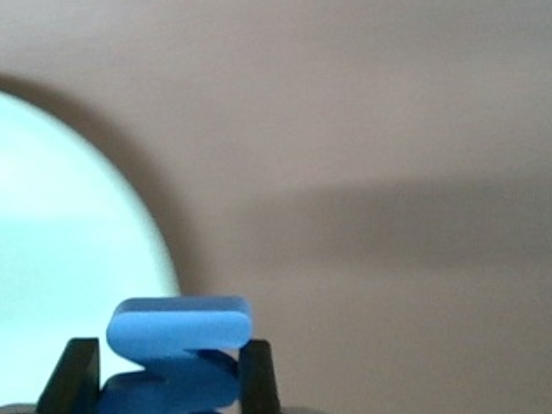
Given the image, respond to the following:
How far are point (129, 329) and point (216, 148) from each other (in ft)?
0.44

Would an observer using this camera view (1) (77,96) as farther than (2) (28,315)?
No

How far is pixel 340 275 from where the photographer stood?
0.943 feet

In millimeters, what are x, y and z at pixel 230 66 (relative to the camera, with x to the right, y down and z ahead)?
(-18, -55, 262)

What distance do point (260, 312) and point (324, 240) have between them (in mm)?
42

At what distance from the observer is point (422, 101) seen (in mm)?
266

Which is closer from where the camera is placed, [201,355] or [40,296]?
[201,355]

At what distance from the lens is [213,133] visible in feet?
0.89

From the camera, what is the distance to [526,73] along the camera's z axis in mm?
262

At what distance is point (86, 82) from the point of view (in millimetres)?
264

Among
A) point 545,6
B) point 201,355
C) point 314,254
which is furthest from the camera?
point 314,254

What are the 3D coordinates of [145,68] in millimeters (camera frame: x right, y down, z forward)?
(-52, -55, 262)

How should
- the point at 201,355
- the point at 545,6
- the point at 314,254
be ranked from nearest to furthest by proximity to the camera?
the point at 201,355 → the point at 545,6 → the point at 314,254

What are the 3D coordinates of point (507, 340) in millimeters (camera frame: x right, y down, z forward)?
(95, 54, 295)

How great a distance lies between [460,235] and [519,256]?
0.083ft

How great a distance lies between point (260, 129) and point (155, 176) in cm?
4.7

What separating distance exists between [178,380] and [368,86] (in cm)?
15.2

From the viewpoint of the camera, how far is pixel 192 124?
26.9 centimetres

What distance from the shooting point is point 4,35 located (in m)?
0.26

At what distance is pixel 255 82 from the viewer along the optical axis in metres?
0.26

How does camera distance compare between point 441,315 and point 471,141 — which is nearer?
point 471,141

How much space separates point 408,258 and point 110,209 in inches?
4.82

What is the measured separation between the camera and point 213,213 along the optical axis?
0.918ft
